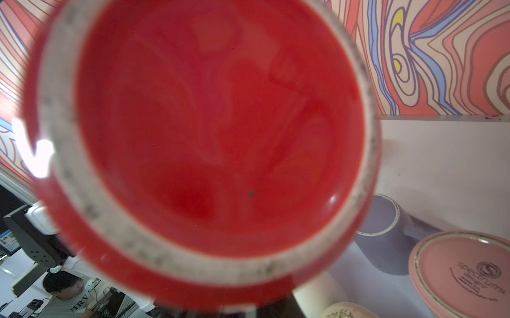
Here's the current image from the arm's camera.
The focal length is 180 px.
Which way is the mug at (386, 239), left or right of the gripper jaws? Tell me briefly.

Confirmed: right.

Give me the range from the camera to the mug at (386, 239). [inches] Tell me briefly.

Close to 9.6 in.

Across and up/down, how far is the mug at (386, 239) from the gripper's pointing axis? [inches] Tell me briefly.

Go 7.7 in to the right and 4.5 in down.

